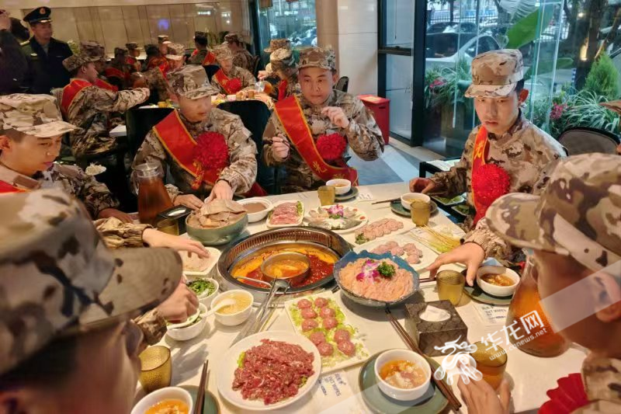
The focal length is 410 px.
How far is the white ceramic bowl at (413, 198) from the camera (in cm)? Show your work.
Edges: (401, 204), (427, 195)
Real span ≈ 15.0 cm
Span in pixels = √((427 - 401)² + (204 - 195)²) = 28 px
Depth = focal length · real span / span in pixels = 410 · 15.0 / 28 = 219.6 cm
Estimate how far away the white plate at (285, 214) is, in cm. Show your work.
Edges: (268, 215), (303, 215)
Real span ≈ 18.8 cm
Span in pixels = 303 - 268 = 35 px
Depth = focal length · real span / span in pixels = 410 · 18.8 / 35 = 220.2 cm
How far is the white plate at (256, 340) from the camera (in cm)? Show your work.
Edges: (215, 371), (321, 371)
Real span ≈ 31.1 cm
Span in pixels = 321 - 215 = 106 px
Depth = focal length · real span / span in pixels = 410 · 31.1 / 106 = 120.3 cm
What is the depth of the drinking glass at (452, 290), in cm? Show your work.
Edges: (454, 270), (454, 306)
Real span ≈ 12.6 cm
Span in pixels = 306 - 270 = 36 px
Depth = focal length · real span / span in pixels = 410 · 12.6 / 36 = 143.5 cm
